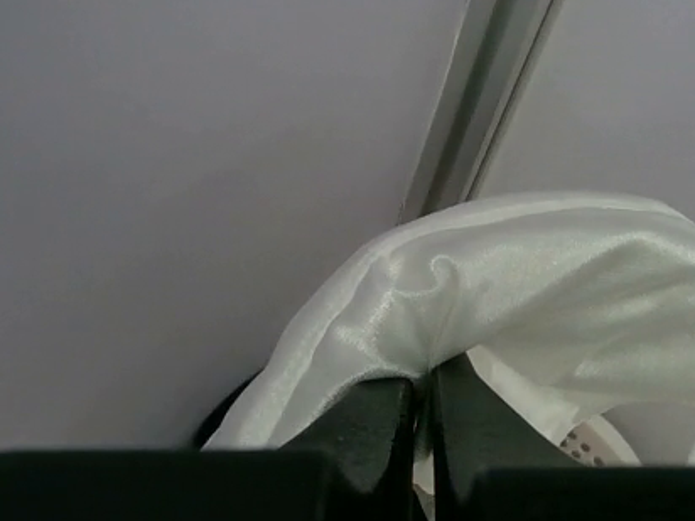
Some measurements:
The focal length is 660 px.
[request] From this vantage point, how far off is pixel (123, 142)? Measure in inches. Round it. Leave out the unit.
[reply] 7
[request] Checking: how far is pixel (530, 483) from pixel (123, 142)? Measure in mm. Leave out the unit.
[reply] 158
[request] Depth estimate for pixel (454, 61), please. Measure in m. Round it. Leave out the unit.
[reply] 0.30
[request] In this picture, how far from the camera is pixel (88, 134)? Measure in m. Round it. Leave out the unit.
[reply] 0.16
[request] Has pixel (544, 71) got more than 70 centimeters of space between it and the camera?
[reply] no
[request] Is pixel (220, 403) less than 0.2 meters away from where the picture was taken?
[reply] no
